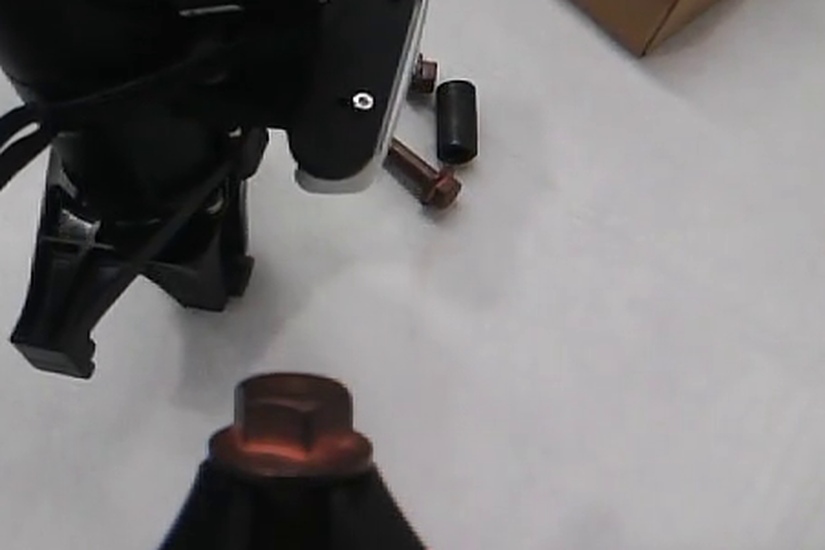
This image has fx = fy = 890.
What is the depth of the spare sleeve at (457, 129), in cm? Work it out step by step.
Actual size ≈ 3.8 cm
Edge pixels: (457, 81), (457, 165)
Size in pixels = 165 - 81 = 84 px
Depth = focal length × actual size / size in pixels = 890 × 3.8 / 84 = 40.3 cm
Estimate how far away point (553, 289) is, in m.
0.377
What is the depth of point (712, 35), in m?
0.434
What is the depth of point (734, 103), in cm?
41.8
